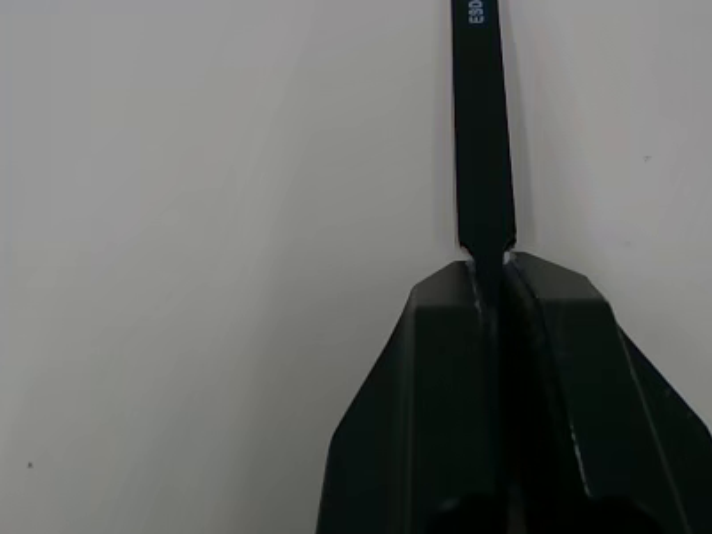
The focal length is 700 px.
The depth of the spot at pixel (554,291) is 7.5 centimetres.
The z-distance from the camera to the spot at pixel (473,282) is 8.3 centimetres.
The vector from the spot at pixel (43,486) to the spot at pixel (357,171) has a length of 6.2 centimetres.
